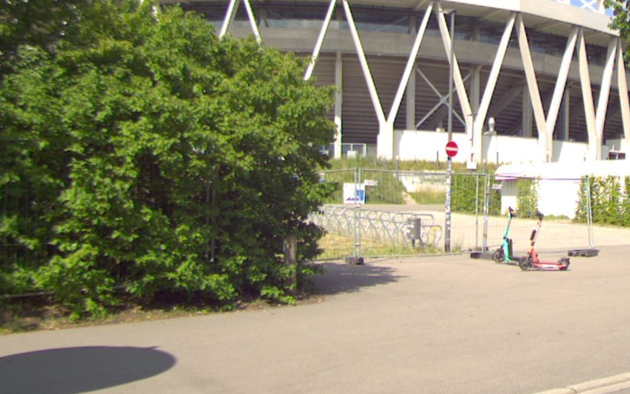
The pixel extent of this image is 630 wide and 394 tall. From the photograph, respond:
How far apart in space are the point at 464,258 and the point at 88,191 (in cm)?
1017

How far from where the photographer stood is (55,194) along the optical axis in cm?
945

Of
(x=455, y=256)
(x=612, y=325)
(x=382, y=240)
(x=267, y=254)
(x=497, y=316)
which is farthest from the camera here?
(x=382, y=240)

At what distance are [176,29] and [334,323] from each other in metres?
4.59

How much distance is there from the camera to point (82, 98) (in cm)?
923

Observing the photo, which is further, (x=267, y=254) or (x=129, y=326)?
(x=267, y=254)

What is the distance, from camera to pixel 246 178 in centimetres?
1019

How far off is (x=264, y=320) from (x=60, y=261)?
2.39m

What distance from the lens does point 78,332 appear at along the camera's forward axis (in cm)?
859

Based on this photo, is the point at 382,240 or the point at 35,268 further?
the point at 382,240

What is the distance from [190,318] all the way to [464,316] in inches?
134

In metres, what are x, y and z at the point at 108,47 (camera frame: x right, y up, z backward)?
(-2.44, 1.74, -9.52)

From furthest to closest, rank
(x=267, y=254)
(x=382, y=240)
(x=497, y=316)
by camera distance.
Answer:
(x=382, y=240), (x=267, y=254), (x=497, y=316)

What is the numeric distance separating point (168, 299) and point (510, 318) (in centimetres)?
446

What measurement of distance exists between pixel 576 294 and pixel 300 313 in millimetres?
4639

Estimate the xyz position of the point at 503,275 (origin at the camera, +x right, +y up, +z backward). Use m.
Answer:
(3.63, -1.46, -13.74)

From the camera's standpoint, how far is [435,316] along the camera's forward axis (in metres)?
9.20

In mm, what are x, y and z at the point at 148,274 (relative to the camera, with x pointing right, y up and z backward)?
(-1997, -924, -9548)

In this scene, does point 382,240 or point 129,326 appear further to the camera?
point 382,240

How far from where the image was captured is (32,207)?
938 centimetres

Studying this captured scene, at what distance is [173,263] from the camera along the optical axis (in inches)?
379

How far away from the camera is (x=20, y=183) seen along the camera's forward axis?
30.8 feet

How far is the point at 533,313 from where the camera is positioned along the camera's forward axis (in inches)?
367
